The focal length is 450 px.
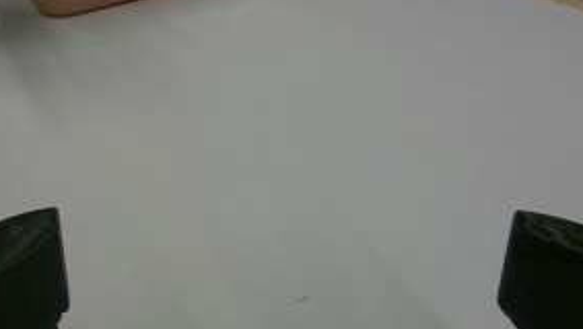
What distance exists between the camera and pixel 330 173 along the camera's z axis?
0.785 feet

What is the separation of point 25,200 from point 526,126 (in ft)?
0.929

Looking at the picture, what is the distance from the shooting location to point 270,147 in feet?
0.835

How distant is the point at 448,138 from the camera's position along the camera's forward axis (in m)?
0.268

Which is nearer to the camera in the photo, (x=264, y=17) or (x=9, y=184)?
(x=9, y=184)

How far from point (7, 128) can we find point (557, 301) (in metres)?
0.287

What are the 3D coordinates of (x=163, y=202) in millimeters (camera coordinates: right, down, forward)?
(-64, 19, 217)

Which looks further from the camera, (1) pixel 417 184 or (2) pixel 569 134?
(2) pixel 569 134

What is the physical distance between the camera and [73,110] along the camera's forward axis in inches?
10.85

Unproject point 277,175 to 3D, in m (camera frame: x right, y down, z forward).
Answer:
(-0.008, 0.006, 0.236)

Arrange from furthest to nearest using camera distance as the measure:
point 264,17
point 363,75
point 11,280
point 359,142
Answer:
point 264,17 > point 363,75 > point 359,142 > point 11,280

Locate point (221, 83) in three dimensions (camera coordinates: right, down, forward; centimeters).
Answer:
(-4.8, -5.5, 30.6)

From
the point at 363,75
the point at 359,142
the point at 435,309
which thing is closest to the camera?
the point at 435,309

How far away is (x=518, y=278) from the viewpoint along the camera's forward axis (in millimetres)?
89

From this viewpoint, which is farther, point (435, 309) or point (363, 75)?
point (363, 75)

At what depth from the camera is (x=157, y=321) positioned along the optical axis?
0.167 metres

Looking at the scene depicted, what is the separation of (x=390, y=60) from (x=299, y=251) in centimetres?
19.1

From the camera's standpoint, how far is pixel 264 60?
1.092 ft

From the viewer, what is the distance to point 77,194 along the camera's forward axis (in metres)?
0.218

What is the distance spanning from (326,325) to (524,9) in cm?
35.9

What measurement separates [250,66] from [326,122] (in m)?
0.084

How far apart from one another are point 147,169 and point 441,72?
0.212m

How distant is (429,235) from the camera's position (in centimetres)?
21.0
